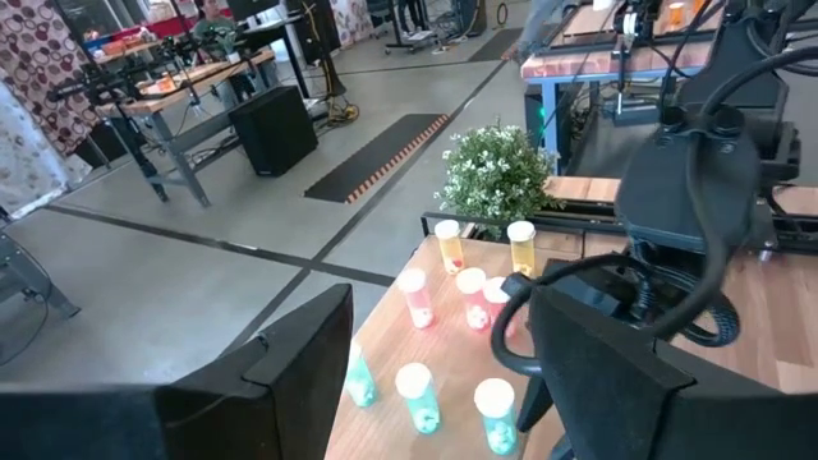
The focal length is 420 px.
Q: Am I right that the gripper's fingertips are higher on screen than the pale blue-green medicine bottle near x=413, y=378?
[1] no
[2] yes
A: 2
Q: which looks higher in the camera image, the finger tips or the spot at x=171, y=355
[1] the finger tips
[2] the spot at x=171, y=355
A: 1
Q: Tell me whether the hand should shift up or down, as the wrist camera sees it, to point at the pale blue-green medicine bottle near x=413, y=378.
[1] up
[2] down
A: 2
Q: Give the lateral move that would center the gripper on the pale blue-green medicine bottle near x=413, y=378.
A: 9 millimeters to the left
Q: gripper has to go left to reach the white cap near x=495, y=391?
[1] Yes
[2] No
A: 2
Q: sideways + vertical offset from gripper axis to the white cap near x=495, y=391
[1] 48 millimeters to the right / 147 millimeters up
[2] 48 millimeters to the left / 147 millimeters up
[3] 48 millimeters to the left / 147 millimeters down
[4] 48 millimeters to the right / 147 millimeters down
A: 4
